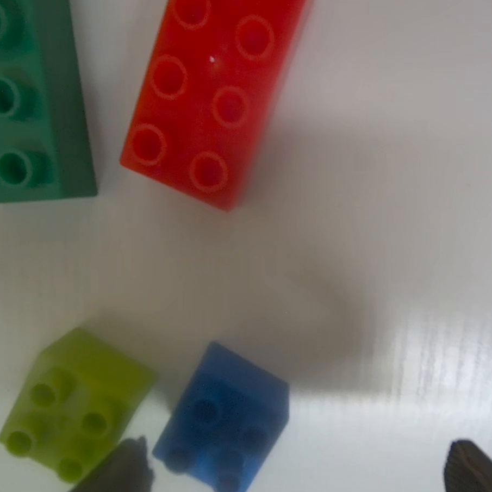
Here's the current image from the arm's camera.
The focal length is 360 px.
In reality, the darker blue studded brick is three centimetres wide.
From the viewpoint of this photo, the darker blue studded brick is eleven centimetres away.
